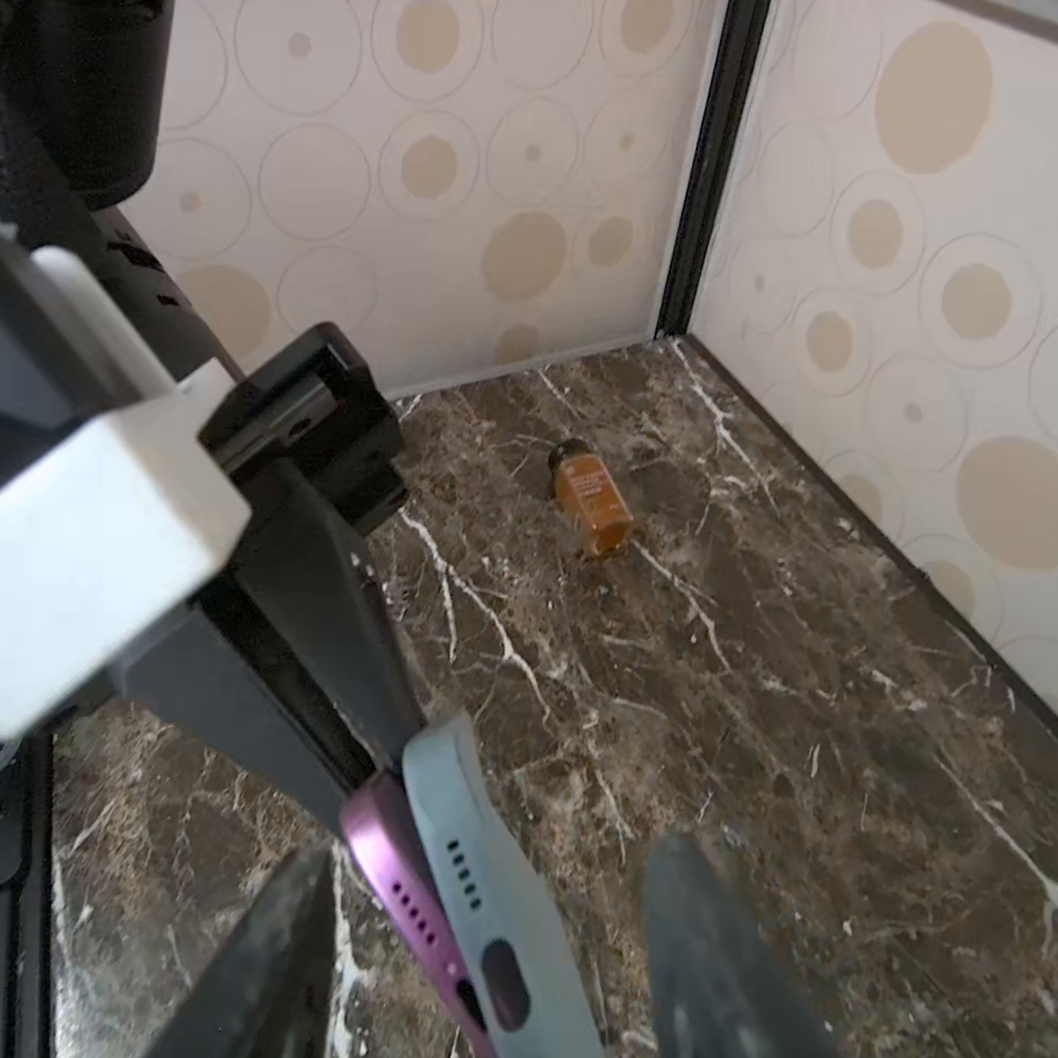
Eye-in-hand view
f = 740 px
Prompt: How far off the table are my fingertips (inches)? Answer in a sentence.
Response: To bring its tips level with the table, the hand must descend 16.3in.

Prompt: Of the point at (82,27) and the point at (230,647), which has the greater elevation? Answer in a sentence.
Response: The one that's higher is the point at (82,27).

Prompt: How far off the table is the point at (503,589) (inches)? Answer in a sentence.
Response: Relative to the table, the height of the point at (503,589) is 0.0in.

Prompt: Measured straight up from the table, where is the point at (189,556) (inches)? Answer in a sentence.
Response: Measured up from the table, the point at (189,556) is at 17.7in.

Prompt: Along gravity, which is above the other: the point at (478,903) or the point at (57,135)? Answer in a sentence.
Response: The one that's higher is the point at (57,135).

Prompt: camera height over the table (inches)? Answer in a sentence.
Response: The lens's height over the table is 20.3in.

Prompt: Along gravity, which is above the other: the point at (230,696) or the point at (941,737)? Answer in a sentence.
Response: The one that's higher is the point at (230,696).

